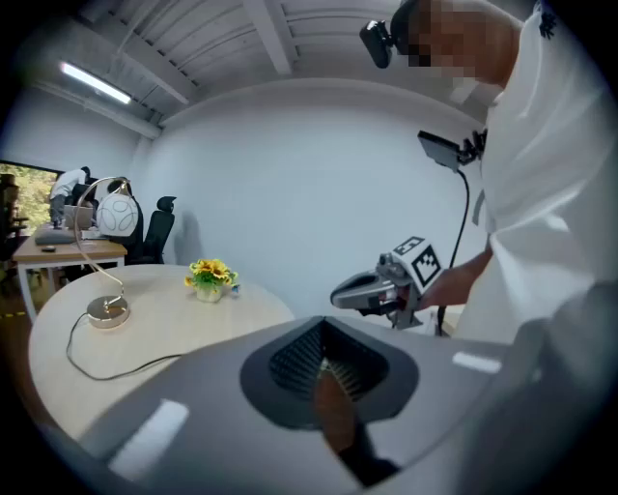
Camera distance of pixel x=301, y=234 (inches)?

44.6 in

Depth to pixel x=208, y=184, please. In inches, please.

51.6 in

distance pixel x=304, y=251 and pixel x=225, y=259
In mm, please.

780 mm

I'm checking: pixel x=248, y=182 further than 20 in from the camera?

yes

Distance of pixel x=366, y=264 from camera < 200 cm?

yes

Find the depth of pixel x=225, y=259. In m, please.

1.269 m

